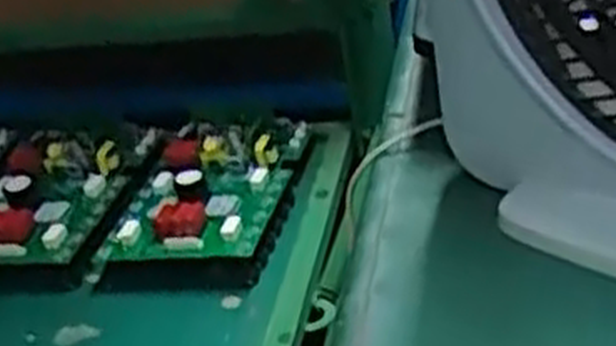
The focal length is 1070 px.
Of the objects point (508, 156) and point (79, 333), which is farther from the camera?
point (79, 333)

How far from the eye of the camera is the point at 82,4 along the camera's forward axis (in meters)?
0.913

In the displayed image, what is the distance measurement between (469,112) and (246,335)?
231 millimetres

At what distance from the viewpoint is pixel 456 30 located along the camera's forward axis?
0.580 m

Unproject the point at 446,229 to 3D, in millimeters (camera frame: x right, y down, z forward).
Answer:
(80, 33, 613)

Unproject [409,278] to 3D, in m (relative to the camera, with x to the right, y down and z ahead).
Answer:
(0.054, 0.056, 0.569)

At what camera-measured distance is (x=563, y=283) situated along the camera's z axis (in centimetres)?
54.9

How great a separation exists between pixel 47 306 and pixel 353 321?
0.344 m

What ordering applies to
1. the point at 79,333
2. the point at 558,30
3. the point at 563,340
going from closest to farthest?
1. the point at 563,340
2. the point at 558,30
3. the point at 79,333

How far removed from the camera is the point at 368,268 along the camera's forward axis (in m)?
0.566

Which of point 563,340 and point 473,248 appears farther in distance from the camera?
point 473,248

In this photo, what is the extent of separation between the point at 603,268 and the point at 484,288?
63mm

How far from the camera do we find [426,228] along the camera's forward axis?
2.035ft

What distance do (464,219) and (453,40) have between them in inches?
4.07

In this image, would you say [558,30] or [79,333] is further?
[79,333]

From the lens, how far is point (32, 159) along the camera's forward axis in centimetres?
98.5

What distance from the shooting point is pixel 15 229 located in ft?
2.807

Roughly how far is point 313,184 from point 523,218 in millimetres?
329

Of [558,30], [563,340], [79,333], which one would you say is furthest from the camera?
[79,333]

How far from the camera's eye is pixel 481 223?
60.6cm

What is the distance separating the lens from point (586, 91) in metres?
0.556

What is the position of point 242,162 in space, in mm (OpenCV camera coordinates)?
(-52, -8, 888)

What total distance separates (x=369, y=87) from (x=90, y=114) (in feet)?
0.846
